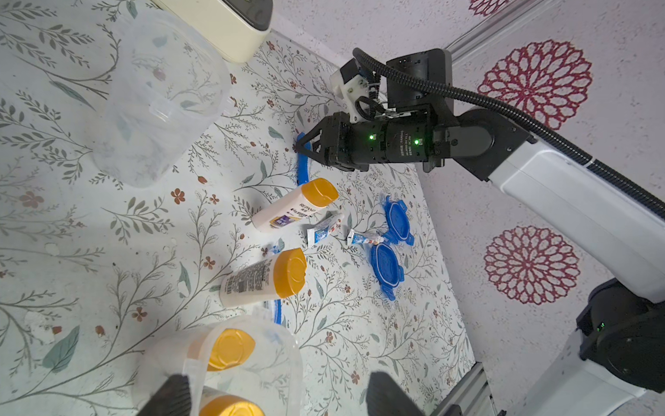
- the spot at pixel (596, 189) distance from lens: 32.4 cm.
- the spot at pixel (193, 379) distance from lens: 13.9 cm.
- the spot at pixel (446, 33) distance from lens: 78.2 cm.
- the spot at pixel (157, 99) distance from lens: 17.6 cm.
- the spot at pixel (42, 353) distance from lens: 18.1 cm.
